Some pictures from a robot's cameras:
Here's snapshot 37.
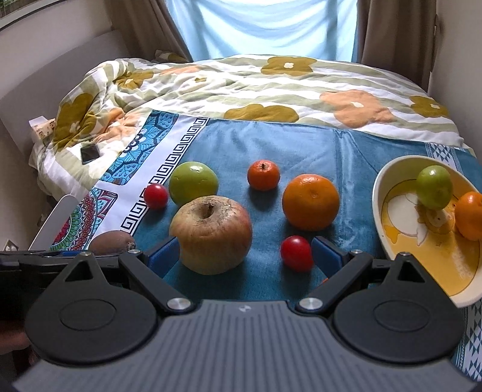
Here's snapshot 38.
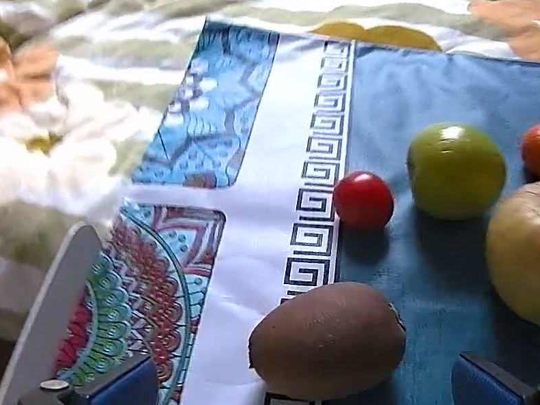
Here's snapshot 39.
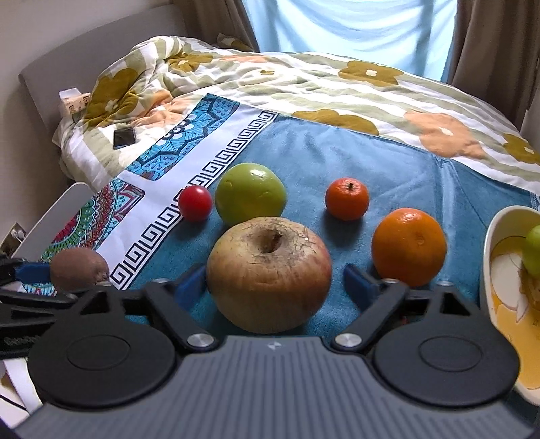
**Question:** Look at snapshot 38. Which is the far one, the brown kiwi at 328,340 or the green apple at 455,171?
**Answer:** It's the green apple.

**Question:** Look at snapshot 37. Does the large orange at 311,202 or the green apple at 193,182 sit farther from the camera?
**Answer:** It's the green apple.

